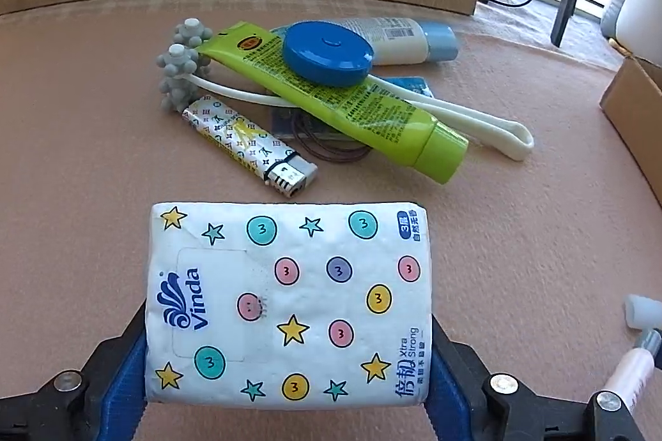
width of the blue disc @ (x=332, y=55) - 1.8 inches
